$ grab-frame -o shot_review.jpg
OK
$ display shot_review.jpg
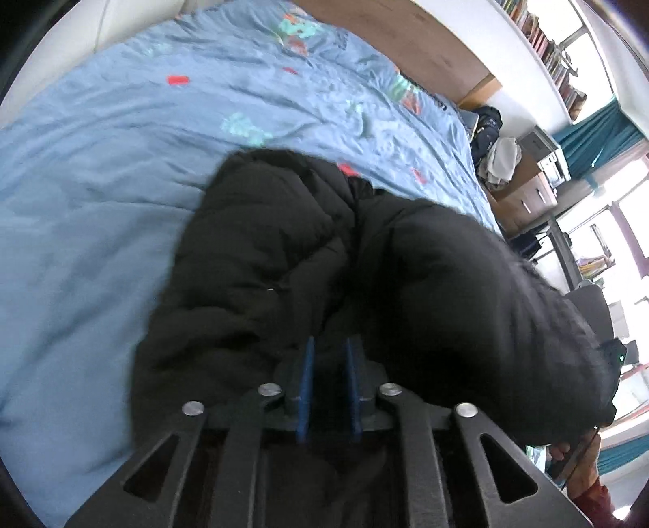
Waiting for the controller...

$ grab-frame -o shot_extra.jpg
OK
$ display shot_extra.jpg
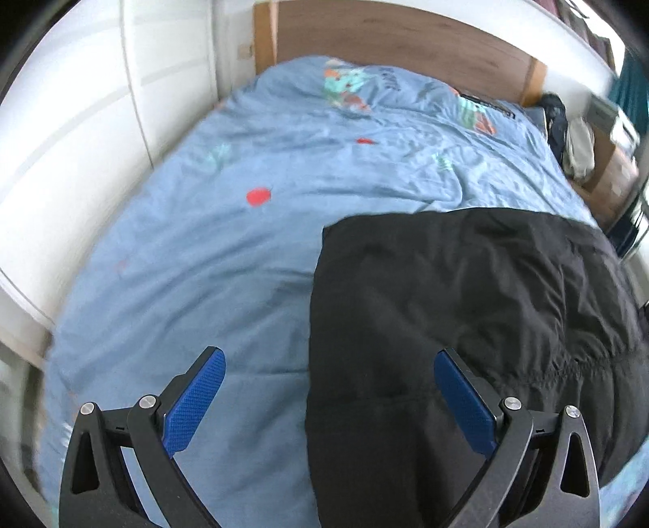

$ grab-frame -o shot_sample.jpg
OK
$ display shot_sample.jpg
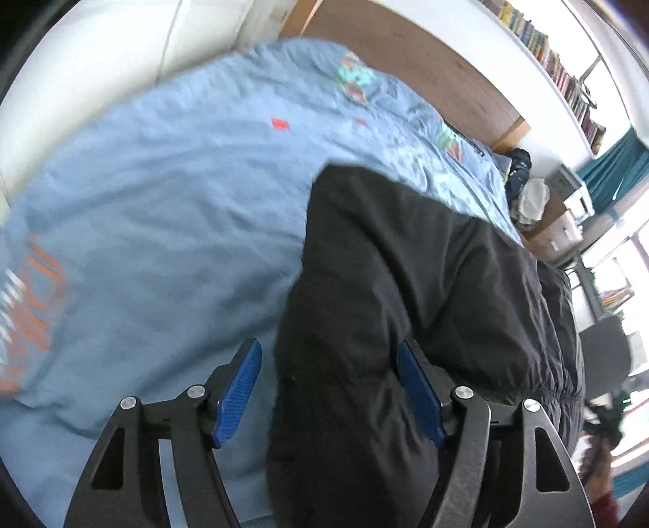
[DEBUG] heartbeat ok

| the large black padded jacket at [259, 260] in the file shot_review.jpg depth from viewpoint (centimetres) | 14.2 |
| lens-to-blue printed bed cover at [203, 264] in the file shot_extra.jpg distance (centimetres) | 29.6 |
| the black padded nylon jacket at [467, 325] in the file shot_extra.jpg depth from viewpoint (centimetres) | 14.4 |
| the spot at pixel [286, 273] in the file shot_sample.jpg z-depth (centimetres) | 25.0 |
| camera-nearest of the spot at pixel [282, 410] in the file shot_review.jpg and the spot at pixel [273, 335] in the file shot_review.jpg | spot at pixel [282, 410] in the file shot_review.jpg |
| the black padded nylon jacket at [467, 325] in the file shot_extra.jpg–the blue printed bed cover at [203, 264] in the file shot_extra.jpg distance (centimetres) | 30.0 |
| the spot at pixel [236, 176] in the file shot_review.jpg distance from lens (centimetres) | 16.9 |
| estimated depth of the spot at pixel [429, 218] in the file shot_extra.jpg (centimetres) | 20.5 |
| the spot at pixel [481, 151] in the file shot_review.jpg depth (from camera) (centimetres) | 119.4 |
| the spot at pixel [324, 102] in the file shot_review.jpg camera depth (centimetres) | 44.8 |
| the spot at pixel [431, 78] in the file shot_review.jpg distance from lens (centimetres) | 97.9 |
